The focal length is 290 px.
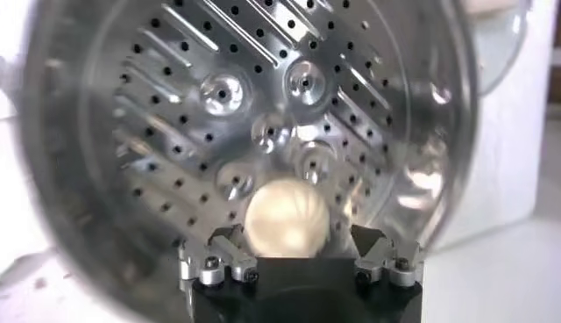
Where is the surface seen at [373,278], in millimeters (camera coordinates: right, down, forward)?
(46, 60, 147)

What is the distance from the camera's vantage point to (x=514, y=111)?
1.842 feet

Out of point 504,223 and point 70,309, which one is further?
point 504,223

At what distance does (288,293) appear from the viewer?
0.14 m

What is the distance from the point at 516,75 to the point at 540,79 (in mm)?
62

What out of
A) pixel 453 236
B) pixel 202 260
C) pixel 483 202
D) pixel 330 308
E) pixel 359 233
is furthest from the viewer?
pixel 483 202

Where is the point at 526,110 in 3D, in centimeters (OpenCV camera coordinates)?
(48.6, -10.5, 56.9)

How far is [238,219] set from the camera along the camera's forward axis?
30.4 centimetres

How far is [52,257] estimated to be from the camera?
14.71 inches

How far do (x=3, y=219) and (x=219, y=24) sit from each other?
14.09 inches

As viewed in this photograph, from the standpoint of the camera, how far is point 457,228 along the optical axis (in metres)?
0.55

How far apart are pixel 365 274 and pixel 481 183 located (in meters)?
0.56

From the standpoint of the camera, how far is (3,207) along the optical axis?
347 mm

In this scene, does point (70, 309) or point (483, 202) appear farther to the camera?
point (483, 202)

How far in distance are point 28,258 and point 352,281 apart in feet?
1.38

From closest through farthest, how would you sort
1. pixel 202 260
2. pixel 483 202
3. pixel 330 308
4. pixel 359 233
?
pixel 330 308
pixel 202 260
pixel 359 233
pixel 483 202

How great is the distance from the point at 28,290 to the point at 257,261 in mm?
412

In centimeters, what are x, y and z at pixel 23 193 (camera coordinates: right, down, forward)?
(-31.8, 3.7, 34.7)

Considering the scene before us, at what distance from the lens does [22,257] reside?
35.9cm

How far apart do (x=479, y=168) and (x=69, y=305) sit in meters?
0.74

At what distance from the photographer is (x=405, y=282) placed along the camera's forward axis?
0.473 ft

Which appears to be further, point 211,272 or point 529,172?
point 529,172

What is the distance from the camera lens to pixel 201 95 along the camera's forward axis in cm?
26.9
